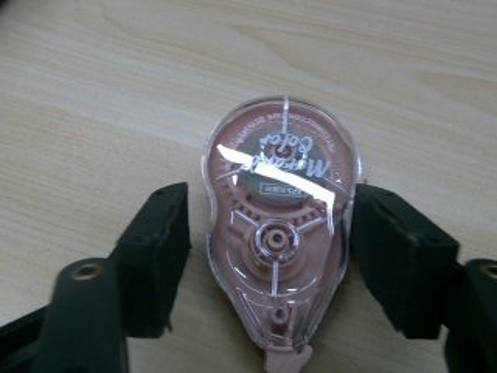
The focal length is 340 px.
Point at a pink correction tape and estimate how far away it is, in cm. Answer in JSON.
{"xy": [281, 165], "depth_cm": 10.9}
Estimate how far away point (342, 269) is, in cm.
9.8
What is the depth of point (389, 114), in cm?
13.5
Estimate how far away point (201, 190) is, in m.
0.12
